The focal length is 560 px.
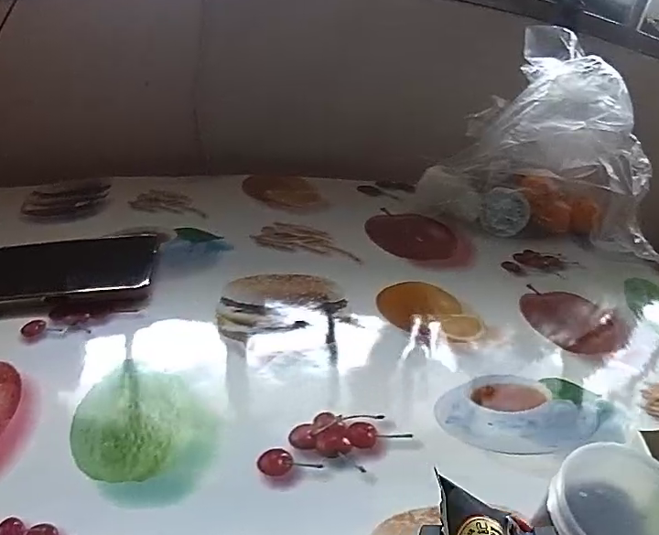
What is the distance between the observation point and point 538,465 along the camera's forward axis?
288 mm

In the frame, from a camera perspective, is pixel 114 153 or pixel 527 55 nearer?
pixel 527 55

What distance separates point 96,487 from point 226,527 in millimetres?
74

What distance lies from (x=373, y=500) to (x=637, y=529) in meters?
0.130

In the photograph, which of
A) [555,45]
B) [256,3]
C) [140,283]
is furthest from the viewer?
[256,3]

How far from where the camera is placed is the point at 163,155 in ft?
1.864

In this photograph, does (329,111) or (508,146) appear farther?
(329,111)

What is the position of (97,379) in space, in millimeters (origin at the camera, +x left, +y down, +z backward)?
(144, 58, -319)

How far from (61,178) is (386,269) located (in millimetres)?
367

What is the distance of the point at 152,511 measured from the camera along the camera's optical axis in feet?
0.813

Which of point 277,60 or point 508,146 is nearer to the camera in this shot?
point 508,146

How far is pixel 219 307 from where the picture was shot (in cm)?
38.2

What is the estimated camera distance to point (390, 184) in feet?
1.891

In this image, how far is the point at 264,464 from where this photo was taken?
27.8 centimetres

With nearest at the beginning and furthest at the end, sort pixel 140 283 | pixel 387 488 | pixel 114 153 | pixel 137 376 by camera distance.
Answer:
pixel 387 488 → pixel 137 376 → pixel 140 283 → pixel 114 153

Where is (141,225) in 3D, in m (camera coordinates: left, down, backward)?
(0.163, -0.042, -0.470)

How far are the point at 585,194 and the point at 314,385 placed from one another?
308 millimetres

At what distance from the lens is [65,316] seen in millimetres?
363

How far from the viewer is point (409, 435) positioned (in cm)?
30.0

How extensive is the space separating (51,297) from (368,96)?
0.358 m

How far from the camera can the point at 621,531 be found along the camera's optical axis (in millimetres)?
187

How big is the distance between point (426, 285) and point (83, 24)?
43.1 cm

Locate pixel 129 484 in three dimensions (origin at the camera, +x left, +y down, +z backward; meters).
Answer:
(0.107, 0.101, -0.260)
